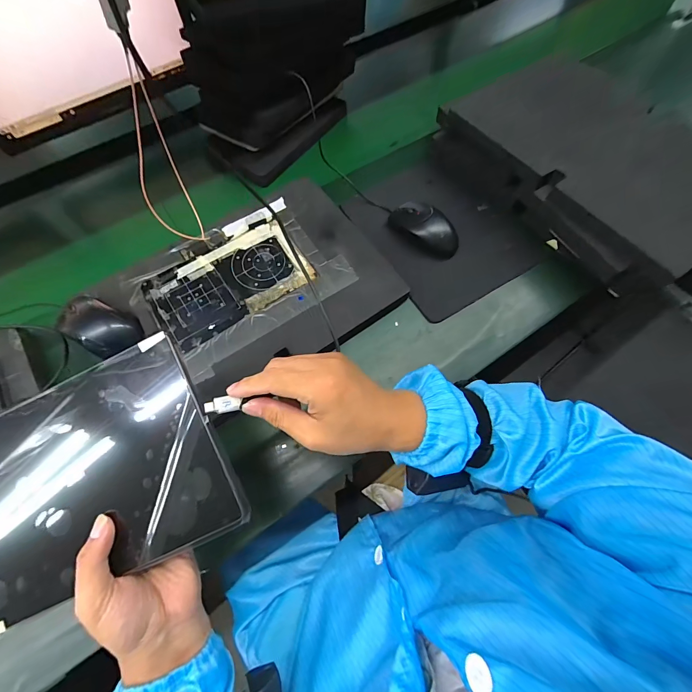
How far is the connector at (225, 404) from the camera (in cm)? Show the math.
Endpoints: (203, 408), (242, 401)
Physical span ≈ 3.3 cm
Span in the image = √((242 − 203)² + (408 − 401)²) = 40 px
Focal length ≈ 330 px
Depth = focal length × physical span ÷ span in the image = 330 × 3.3 ÷ 40 = 27.2 cm
